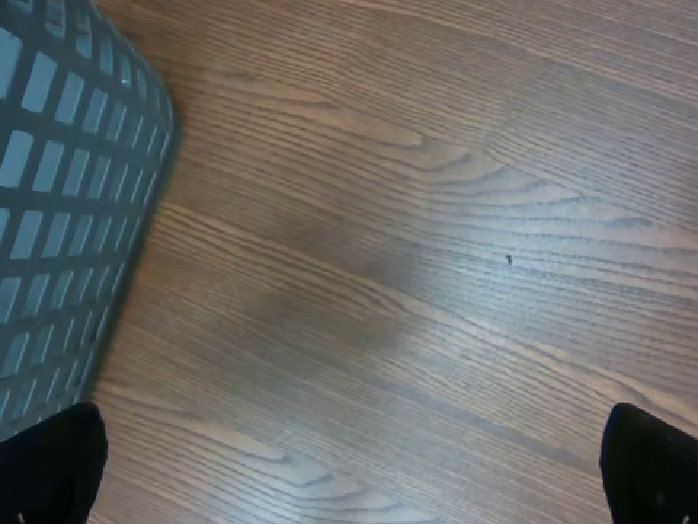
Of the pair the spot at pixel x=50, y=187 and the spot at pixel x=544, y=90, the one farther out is the spot at pixel x=544, y=90.
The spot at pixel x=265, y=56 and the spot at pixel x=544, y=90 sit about 0.227 metres from each other.
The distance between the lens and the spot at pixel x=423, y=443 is 0.384 metres.
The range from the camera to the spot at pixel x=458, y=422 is 0.380 metres.
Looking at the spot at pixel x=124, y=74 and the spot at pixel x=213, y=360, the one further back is the spot at pixel x=213, y=360.
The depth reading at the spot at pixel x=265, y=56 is 0.392 metres.
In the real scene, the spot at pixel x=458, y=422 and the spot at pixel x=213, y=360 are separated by 0.210 metres, point to point.
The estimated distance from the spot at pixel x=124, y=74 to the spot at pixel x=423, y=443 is 0.342 metres.
